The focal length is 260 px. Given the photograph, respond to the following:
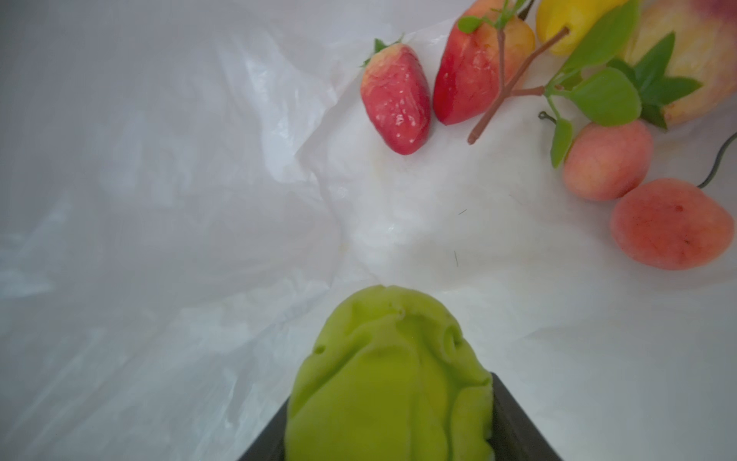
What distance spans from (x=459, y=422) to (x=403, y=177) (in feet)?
0.571

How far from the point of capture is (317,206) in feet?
0.848

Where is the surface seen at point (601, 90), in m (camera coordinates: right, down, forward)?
(0.118, -0.067, 0.124)

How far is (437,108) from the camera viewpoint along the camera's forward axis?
187 millimetres

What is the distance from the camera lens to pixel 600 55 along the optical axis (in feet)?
0.414

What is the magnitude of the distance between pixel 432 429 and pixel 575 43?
193mm

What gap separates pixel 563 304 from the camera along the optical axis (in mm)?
145

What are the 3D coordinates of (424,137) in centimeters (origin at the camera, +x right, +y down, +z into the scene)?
(4.2, -6.4, 18.9)

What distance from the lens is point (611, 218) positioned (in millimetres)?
134

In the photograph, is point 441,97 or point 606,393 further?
point 441,97

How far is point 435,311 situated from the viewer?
3.10 inches

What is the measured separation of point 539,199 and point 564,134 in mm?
37

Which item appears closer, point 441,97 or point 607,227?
point 607,227

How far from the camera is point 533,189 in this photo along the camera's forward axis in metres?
0.163

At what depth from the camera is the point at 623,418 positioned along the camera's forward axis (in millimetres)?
124

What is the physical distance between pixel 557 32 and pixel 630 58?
0.038 meters

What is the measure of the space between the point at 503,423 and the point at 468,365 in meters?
0.015

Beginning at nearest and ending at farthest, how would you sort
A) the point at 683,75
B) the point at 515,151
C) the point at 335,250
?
the point at 683,75
the point at 515,151
the point at 335,250

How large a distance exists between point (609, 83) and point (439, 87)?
94 mm

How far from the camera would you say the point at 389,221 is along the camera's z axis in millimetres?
217

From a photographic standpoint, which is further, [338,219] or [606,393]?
[338,219]

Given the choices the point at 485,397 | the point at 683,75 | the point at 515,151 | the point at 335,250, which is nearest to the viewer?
the point at 485,397

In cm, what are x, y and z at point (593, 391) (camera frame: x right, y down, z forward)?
(12.4, 8.3, 13.2)
